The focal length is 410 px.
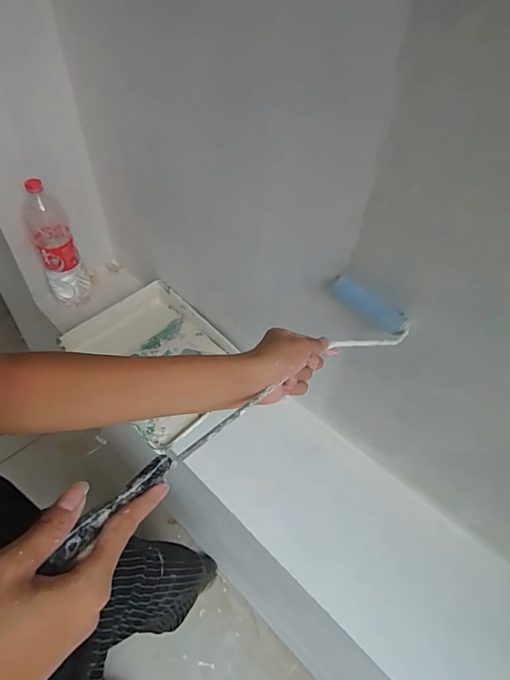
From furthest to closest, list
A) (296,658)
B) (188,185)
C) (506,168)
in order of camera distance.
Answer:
(296,658), (188,185), (506,168)

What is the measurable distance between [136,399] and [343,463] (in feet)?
1.86

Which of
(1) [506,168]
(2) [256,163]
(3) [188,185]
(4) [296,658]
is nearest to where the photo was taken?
(1) [506,168]

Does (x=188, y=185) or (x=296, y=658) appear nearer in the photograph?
(x=188, y=185)

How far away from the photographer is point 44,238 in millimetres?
924

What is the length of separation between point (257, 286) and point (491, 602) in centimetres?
70.1

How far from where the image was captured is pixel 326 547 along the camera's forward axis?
740mm

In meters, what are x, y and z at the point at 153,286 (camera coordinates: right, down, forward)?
(-0.255, -0.134, 1.040)

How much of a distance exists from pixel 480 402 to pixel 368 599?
1.264 ft

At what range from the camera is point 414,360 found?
60.7 centimetres

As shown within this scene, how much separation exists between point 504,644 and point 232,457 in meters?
0.54

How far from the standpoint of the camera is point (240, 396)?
39.8cm

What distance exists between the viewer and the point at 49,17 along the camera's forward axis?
24.32 inches

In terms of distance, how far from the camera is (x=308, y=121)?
0.61m

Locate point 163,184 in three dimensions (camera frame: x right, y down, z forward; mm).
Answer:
(-174, -297, 789)

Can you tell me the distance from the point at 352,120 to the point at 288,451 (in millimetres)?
605

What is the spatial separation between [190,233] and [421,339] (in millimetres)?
511

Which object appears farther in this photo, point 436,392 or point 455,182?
point 436,392

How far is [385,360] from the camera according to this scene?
641 millimetres

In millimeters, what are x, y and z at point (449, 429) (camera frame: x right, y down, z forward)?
(308, 141, 653)

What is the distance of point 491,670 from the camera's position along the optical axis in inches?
25.07

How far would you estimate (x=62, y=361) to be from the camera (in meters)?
0.37

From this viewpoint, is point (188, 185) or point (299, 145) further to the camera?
point (188, 185)
